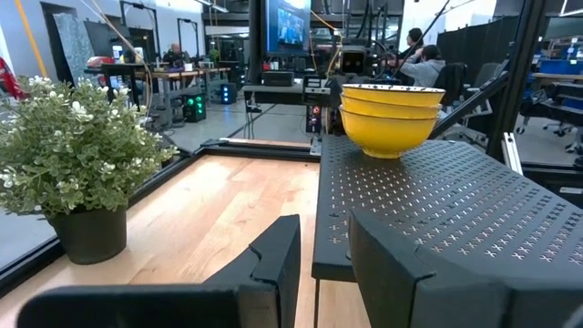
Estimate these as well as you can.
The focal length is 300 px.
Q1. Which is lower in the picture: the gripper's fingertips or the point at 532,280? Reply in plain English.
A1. The point at 532,280 is lower in the picture.

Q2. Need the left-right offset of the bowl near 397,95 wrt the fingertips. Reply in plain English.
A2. Taken left-right from the claw, the bowl near 397,95 is located 9.7 cm right.

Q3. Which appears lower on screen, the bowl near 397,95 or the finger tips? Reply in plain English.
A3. The finger tips are lower in the image.

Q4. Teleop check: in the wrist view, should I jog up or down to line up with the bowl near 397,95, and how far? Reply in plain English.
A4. The up/down move of the end effector in its own frame that lines it up with the bowl near 397,95 is 2.1 cm up.

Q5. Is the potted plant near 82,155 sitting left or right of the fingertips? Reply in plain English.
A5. To bring the tool in line with the potted plant near 82,155, nudge it left.

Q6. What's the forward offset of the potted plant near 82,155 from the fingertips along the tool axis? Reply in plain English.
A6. The gripper's remaining advance to be level with the potted plant near 82,155 is 17.8 cm.

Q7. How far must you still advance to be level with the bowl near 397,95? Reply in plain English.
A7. Only counting the approach direction, the bowl near 397,95 is forward of the fingertip plane by 21.9 cm.

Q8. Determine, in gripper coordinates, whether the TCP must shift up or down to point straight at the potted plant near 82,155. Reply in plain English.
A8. In the gripper frame, the vertical direction toward the potted plant near 82,155 is down.

